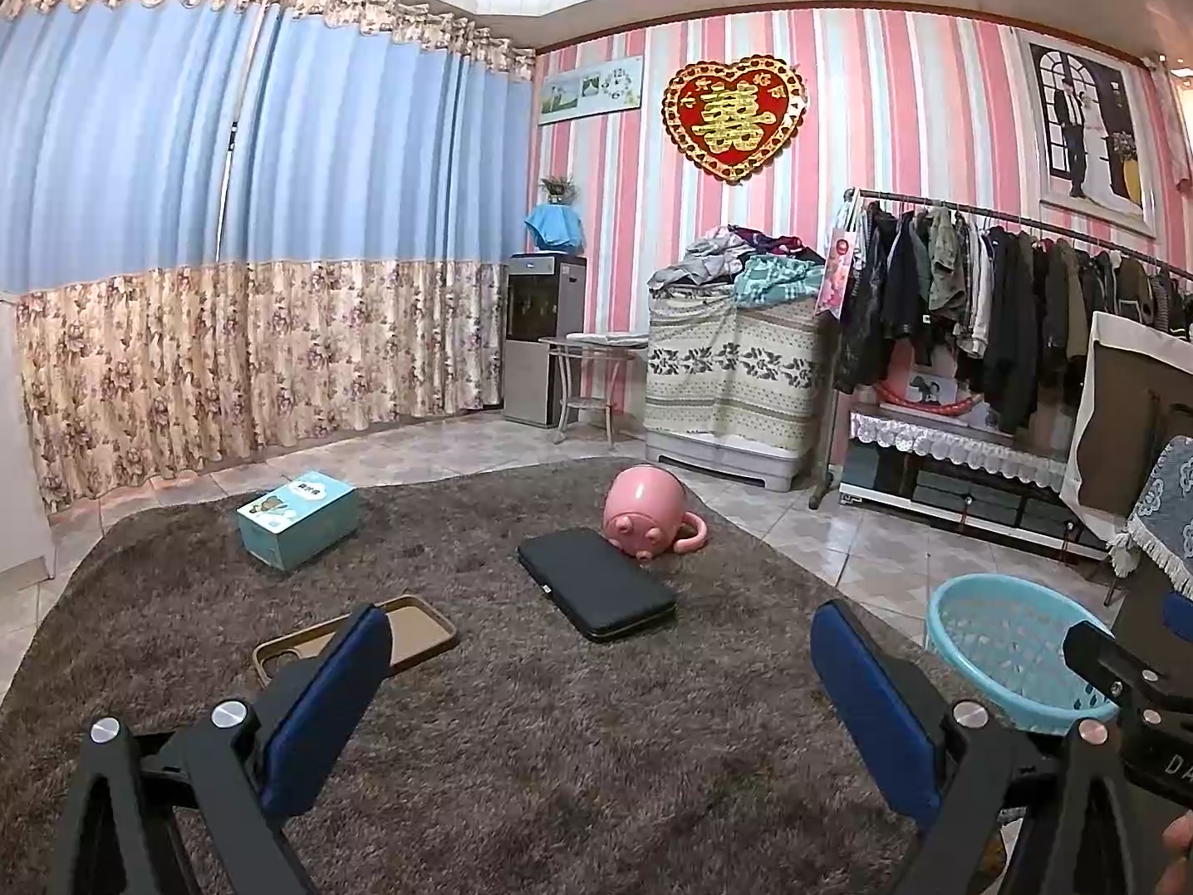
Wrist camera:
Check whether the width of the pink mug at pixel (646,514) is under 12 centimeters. yes
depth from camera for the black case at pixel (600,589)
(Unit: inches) Looks like 15.7 inches.
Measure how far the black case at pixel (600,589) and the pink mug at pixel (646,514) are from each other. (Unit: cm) roughly 9.5 centimeters
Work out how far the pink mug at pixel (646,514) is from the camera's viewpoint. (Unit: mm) That's 465 millimeters.
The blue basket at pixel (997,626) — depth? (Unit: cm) The blue basket at pixel (997,626) sits about 43.5 centimeters away.
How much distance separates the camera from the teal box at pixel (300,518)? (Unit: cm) Around 40.7 centimeters.
